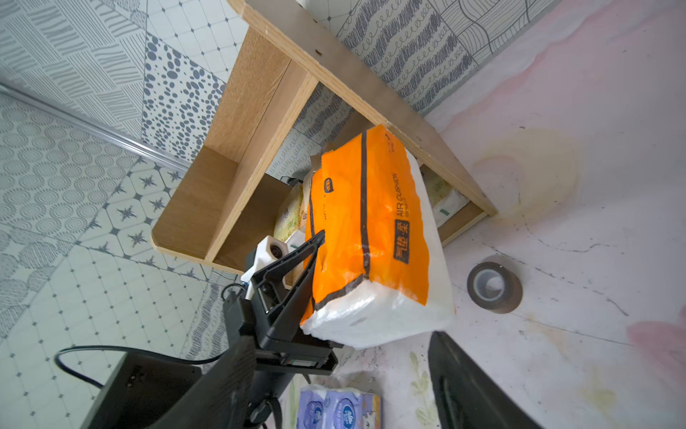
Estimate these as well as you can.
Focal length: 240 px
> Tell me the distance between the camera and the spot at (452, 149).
0.479 m
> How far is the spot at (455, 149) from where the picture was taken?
0.472 m
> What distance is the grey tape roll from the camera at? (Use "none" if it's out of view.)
0.305 m
